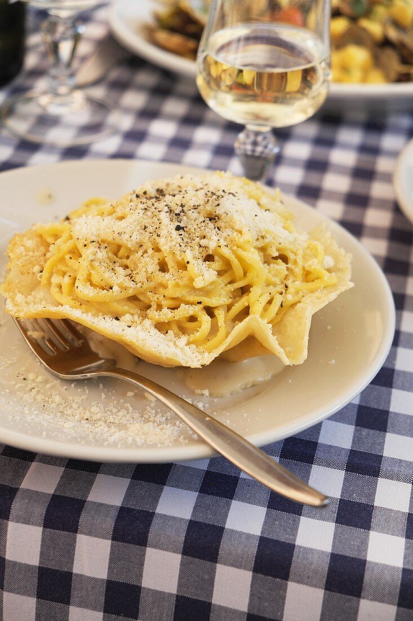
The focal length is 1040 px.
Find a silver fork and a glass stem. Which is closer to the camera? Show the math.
Silver fork: pixel (217, 435), depth ≈ 46.7 cm
Glass stem: pixel (62, 62), depth ≈ 80.5 cm
Depths: 46.7 < 80.5
Closer to the camera: silver fork
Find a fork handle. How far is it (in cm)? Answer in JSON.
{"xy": [229, 443], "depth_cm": 46.4}
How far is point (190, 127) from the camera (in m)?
0.801
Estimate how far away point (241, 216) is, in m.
0.530
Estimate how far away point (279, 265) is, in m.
0.542
